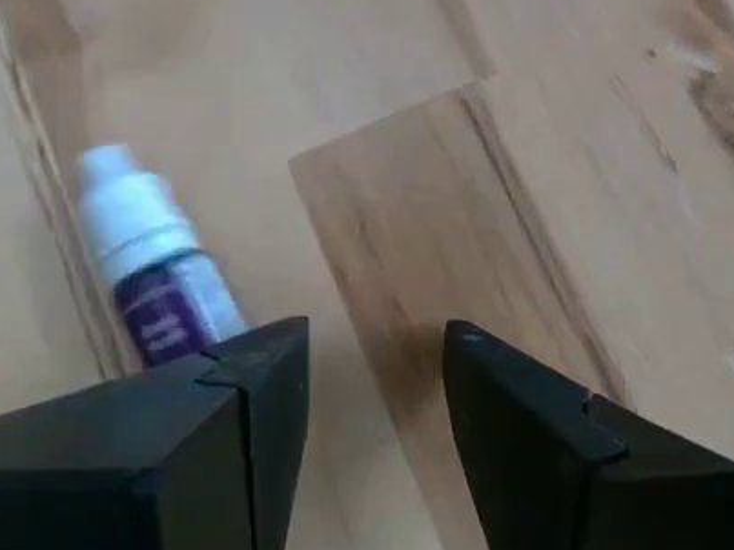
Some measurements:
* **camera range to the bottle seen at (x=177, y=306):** 10 centimetres
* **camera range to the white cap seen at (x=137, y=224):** 11 centimetres
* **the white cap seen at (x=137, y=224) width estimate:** 2 centimetres
